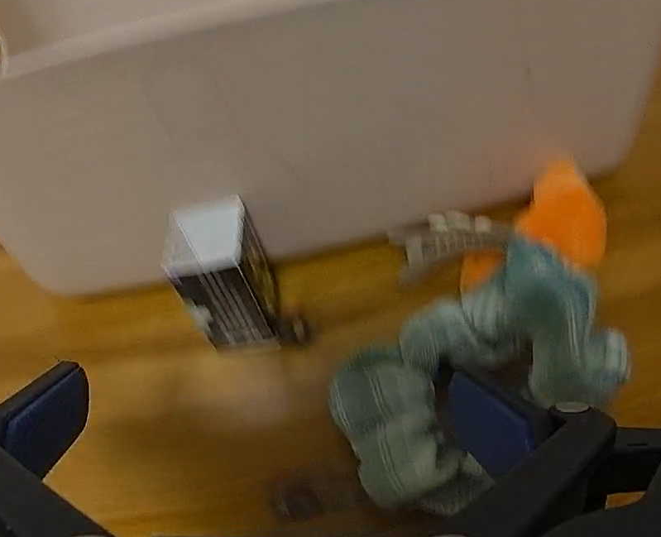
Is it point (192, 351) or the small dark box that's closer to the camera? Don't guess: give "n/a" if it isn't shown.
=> the small dark box
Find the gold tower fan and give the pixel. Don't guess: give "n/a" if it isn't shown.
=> n/a
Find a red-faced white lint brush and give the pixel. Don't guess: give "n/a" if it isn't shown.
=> n/a
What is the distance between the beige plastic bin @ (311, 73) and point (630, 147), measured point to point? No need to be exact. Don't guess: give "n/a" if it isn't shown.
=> 15 cm
